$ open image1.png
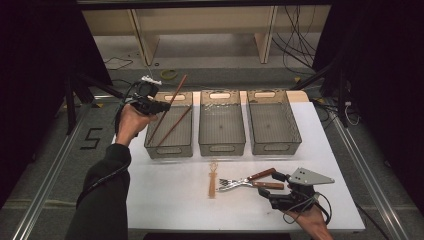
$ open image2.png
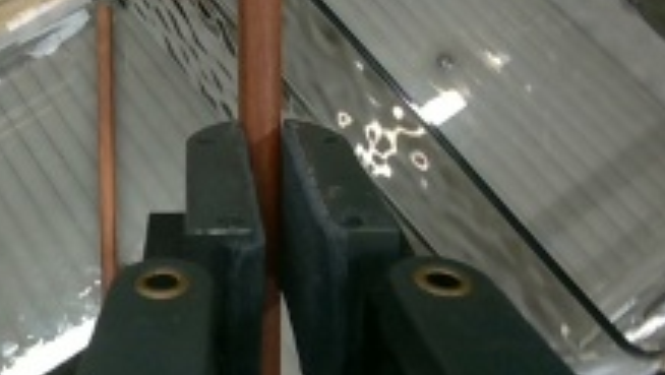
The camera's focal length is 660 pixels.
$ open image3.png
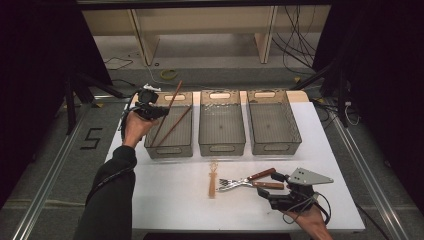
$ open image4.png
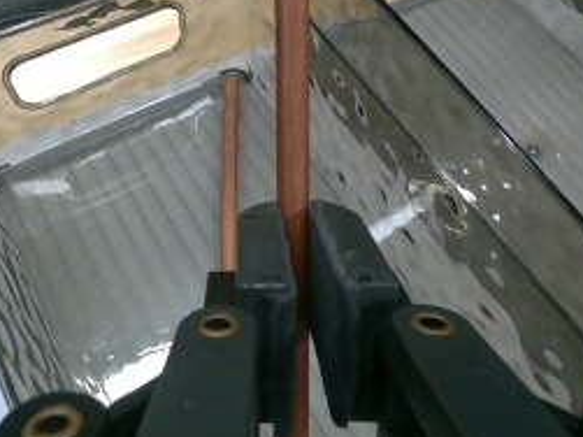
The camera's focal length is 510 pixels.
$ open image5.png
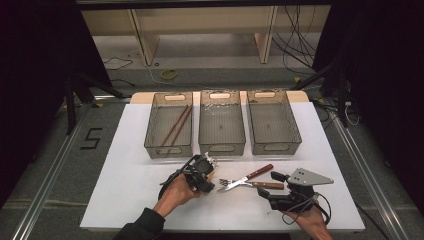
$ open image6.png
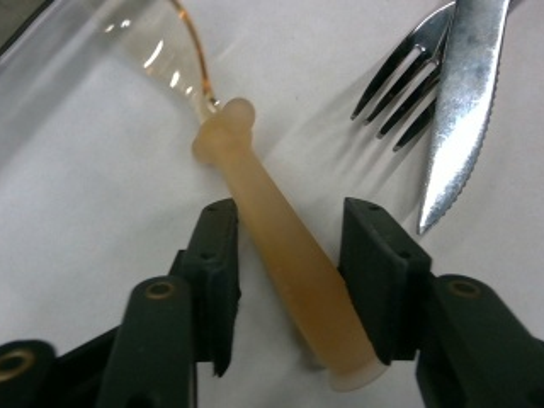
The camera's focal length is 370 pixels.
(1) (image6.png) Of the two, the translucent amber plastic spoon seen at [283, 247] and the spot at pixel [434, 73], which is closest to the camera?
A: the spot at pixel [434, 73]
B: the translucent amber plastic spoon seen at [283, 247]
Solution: B
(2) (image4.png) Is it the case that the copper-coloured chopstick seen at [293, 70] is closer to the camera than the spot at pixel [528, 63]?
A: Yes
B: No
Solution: A
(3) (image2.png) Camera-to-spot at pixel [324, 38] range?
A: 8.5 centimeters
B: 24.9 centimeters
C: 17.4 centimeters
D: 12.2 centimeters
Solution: B
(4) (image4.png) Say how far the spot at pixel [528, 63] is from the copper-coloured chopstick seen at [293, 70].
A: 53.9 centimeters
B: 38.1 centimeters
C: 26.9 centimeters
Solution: C
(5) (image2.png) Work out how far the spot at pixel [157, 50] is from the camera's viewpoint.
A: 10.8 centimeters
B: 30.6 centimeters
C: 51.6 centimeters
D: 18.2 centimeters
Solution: B
